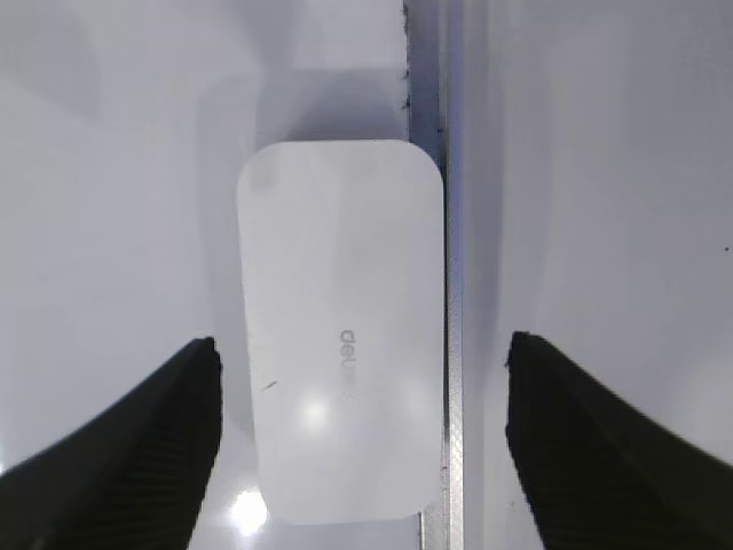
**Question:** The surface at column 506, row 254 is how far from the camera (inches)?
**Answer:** About 8.1 in

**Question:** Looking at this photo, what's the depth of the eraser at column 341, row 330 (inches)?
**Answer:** About 6.9 in

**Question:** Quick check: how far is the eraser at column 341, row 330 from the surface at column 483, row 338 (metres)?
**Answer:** About 0.066 m

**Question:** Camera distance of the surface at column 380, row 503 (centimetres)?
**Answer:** About 19.6 cm

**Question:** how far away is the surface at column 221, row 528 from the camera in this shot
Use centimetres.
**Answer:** About 22.4 cm

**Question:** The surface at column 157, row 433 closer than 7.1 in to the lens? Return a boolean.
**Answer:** True

